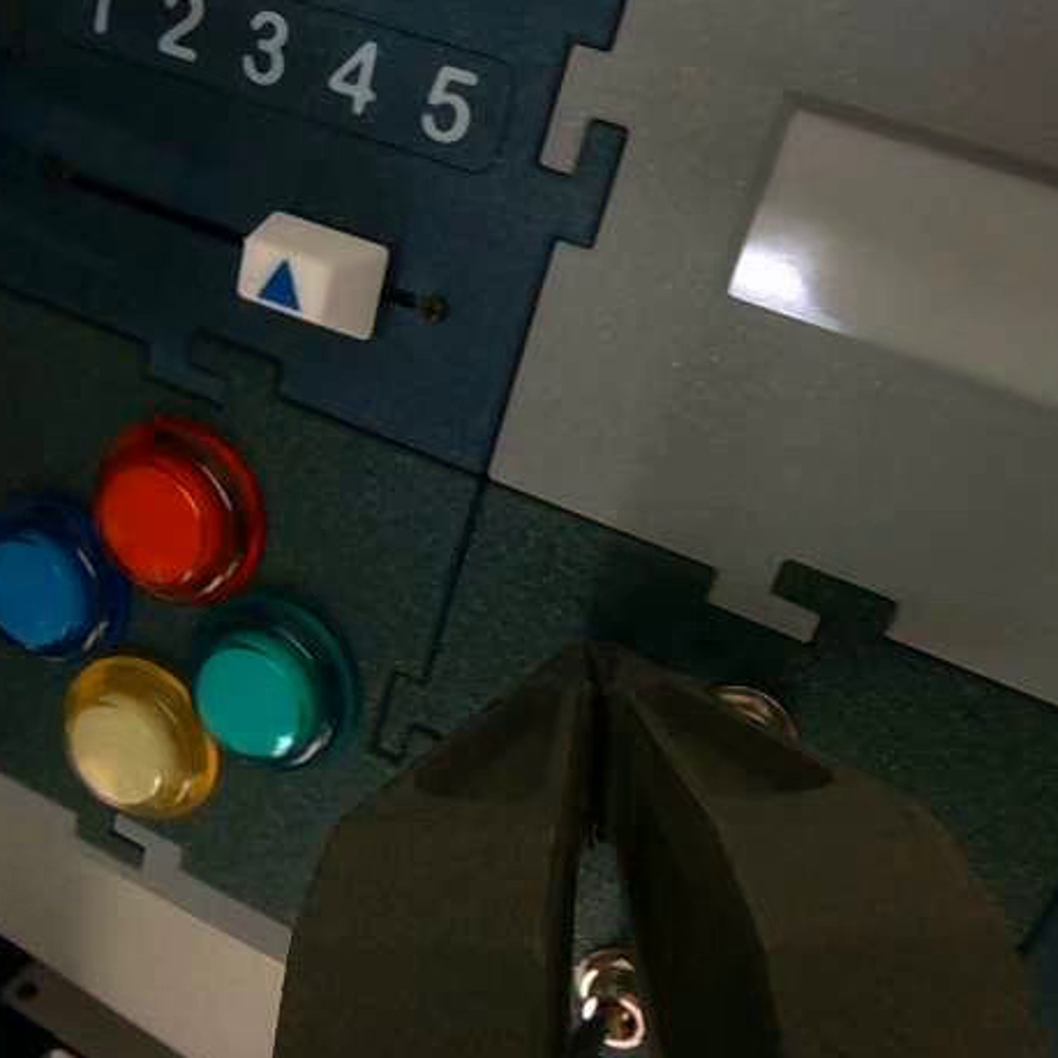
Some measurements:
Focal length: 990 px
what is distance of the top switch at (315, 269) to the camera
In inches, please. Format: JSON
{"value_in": 5.4}
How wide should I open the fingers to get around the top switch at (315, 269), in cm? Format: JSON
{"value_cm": 1.3}
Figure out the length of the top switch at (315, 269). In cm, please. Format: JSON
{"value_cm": 2.0}
